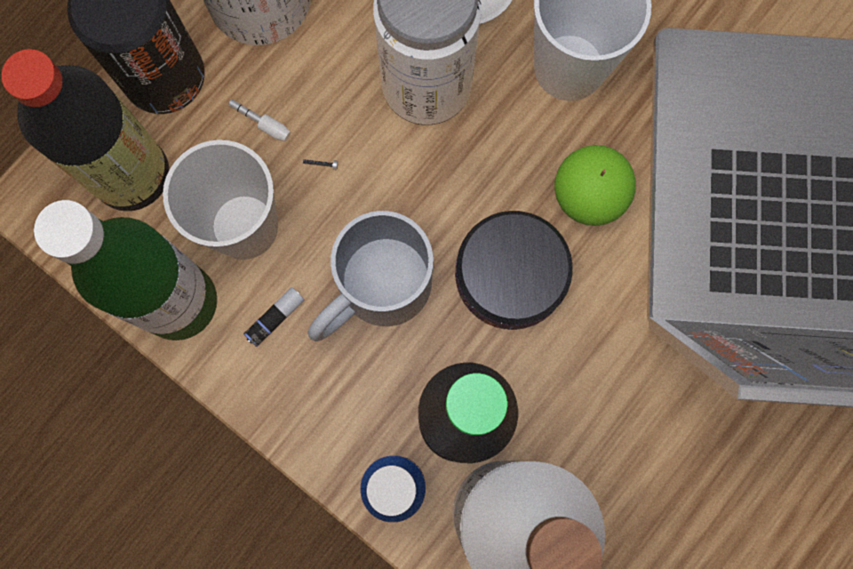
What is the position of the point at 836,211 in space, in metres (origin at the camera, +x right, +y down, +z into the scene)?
(0.310, -0.055, 0.718)

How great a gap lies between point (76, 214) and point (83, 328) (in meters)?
1.004

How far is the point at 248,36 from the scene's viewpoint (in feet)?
2.401

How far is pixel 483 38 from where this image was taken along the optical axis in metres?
0.755

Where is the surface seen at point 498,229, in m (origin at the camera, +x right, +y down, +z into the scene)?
(0.052, -0.040, 0.691)

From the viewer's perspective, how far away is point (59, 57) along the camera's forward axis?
4.949 feet

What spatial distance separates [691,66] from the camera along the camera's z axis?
73.9cm

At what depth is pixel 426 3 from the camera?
0.600 metres

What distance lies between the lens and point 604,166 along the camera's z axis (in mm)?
680

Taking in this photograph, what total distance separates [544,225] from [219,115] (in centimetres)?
26.9

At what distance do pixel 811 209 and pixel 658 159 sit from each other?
12.0cm

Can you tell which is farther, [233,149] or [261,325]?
[261,325]

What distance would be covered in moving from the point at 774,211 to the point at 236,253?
40.2 cm

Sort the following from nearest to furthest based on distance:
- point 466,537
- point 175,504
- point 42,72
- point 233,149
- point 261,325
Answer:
point 466,537 → point 42,72 → point 233,149 → point 261,325 → point 175,504

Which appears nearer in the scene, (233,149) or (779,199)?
(233,149)

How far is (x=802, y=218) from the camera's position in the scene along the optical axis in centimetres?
71.6

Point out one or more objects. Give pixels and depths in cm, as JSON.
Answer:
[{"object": "can", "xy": [513, 269], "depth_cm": 68.6}, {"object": "plug", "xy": [263, 122], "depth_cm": 72.9}]

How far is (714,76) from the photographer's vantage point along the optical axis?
2.419ft
